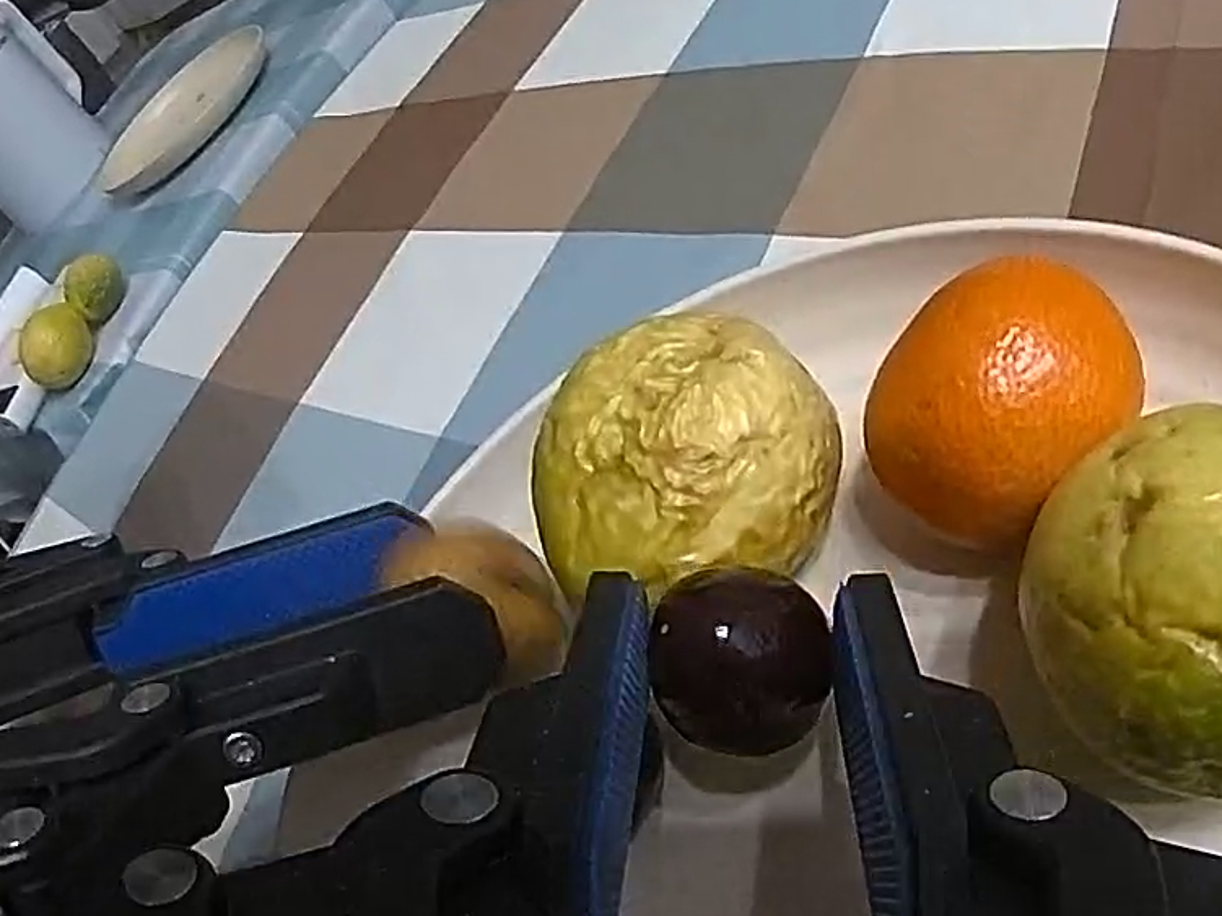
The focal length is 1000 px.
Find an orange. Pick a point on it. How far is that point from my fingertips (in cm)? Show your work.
Where the fingertips would meet: pixel (745, 642), depth ≈ 12.9 cm
Orange: pixel (1019, 366), depth ≈ 12.6 cm
Ahead = object depth - fingertip depth = 12.6 - 12.9 = -0.3 cm
Right of the fingertips ≈ 3.5 cm
Down from the fingertips ≈ -3.6 cm
Total distance = √(ahead² + right² + down²) = √((-0.3)² + 3.5² + (-3.6)²) = 5.0 cm
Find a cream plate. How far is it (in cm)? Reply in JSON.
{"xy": [187, 109], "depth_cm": 74.2}
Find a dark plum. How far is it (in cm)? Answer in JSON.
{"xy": [739, 661], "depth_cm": 11.9}
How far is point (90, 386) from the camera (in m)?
0.560
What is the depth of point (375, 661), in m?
0.126
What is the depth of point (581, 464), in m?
0.140
